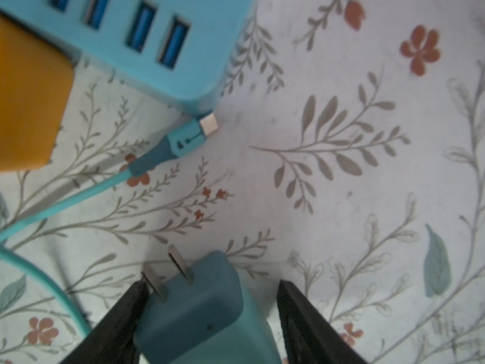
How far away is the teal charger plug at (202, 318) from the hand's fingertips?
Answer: about 1.0 in
